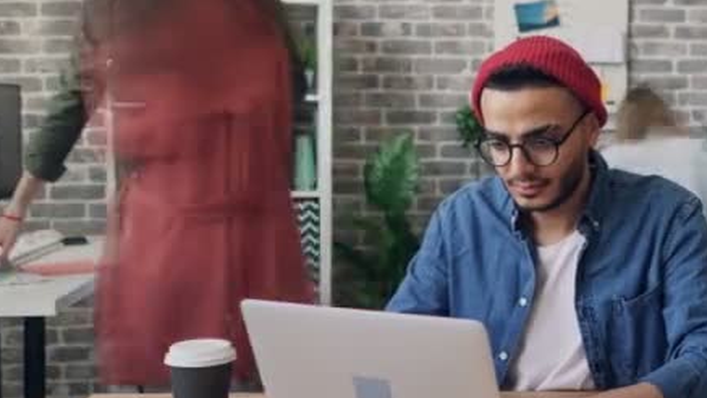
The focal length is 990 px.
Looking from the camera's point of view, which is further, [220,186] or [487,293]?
[220,186]

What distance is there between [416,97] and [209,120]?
2207 mm

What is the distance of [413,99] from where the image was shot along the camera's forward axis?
4273 millimetres

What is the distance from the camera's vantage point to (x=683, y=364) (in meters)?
1.38

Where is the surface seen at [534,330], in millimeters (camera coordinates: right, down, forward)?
(305, 222, 1654)

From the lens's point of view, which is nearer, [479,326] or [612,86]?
[479,326]

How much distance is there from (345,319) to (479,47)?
10.8ft

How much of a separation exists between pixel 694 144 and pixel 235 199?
1.98 m

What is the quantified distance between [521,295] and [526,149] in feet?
0.83

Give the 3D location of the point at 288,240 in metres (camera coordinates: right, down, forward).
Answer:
(-0.15, 0.10, 2.33)

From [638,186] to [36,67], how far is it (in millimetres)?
3123

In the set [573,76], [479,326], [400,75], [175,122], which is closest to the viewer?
[479,326]

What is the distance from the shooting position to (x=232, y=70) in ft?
7.13

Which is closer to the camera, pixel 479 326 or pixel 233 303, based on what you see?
pixel 479 326

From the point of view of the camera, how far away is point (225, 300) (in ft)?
7.41

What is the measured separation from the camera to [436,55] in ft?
14.0

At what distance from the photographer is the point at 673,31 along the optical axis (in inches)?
170

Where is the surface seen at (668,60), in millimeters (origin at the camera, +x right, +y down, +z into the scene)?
(1389, -610, 4313)

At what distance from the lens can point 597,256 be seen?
5.38ft

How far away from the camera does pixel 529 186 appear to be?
1.62m

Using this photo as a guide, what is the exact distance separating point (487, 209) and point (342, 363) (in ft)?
2.26

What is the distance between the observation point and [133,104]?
214 centimetres

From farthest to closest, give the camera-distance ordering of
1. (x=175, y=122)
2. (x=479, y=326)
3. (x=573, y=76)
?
1. (x=175, y=122)
2. (x=573, y=76)
3. (x=479, y=326)
